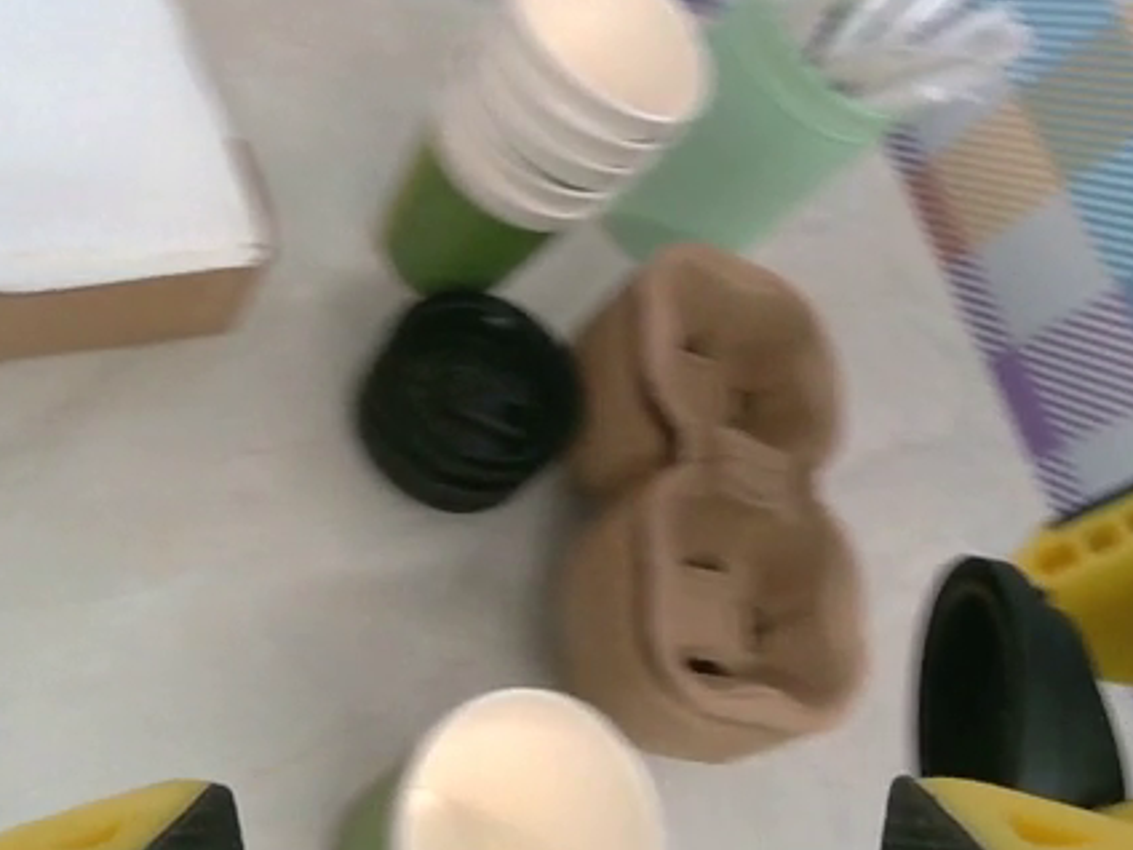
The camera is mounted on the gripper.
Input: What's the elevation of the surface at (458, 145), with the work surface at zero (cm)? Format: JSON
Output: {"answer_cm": 10.8}
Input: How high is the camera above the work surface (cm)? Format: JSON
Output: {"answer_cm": 39.6}
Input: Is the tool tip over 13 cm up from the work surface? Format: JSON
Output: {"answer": true}
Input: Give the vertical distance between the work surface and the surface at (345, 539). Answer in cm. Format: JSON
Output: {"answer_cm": 0.0}
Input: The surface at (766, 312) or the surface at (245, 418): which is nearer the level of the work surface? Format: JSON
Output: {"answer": "surface at (245, 418)"}
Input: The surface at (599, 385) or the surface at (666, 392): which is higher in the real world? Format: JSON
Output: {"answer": "surface at (666, 392)"}
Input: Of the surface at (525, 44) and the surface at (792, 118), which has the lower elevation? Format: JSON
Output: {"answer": "surface at (792, 118)"}
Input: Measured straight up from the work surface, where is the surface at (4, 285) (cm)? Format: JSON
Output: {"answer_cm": 5.7}
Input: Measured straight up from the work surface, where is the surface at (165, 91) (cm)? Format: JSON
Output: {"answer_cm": 6.2}
